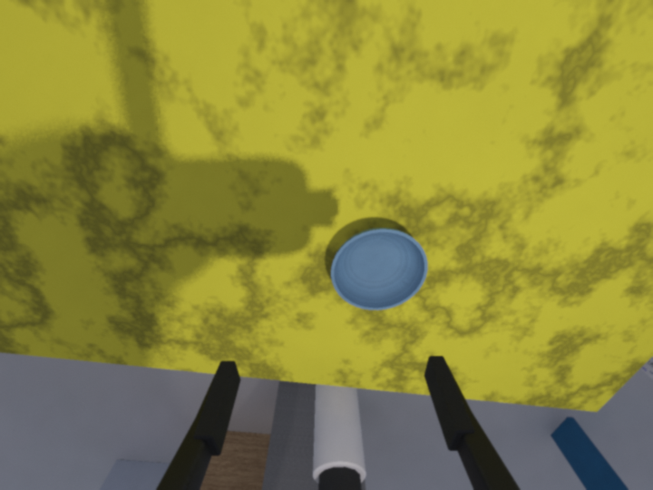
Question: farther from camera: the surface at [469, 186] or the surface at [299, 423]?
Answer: the surface at [299, 423]

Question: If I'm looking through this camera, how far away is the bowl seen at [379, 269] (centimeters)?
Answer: 30.2 centimeters

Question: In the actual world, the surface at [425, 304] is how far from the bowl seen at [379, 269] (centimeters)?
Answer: 7.9 centimeters

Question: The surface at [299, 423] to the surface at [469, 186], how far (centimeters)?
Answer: 169.1 centimeters

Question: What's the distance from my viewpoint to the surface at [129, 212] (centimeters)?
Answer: 27.5 centimeters

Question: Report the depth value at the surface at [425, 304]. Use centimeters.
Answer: 33.0 centimeters

